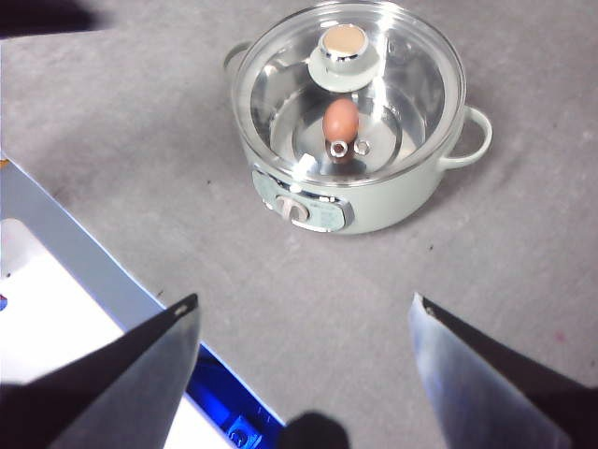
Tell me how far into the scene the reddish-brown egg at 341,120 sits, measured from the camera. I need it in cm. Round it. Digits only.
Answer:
45
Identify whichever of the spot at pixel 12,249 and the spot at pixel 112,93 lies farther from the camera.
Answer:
spot at pixel 112,93
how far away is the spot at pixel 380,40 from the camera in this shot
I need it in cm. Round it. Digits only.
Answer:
48
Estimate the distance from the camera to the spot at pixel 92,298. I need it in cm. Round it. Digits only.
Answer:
51
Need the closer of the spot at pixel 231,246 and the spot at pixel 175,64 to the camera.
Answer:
spot at pixel 231,246
